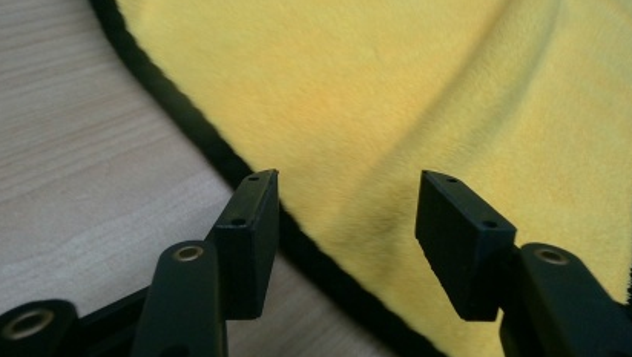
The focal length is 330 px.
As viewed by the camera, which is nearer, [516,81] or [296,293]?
[296,293]

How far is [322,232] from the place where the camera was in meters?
0.12

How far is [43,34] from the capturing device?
0.14 meters

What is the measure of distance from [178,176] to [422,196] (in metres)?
0.09

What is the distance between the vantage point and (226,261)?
0.232 feet

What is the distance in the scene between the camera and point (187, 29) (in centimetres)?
15.7

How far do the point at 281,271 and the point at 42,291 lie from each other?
0.07 metres

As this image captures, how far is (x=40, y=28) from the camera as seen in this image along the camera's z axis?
140 mm

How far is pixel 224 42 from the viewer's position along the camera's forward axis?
0.517 feet

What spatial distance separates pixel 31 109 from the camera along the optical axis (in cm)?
12.3

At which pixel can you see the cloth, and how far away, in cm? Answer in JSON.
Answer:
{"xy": [422, 92], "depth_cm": 16.7}

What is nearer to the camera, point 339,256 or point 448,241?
point 448,241

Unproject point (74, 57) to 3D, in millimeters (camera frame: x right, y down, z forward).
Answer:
(-100, -50, 137)

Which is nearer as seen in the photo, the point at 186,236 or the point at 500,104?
the point at 186,236

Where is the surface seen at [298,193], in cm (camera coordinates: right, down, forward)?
(-0.7, 0.6, 12.7)

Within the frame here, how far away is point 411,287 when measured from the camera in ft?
0.39

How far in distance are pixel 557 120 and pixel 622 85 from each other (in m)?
0.07

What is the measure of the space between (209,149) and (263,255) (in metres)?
0.07
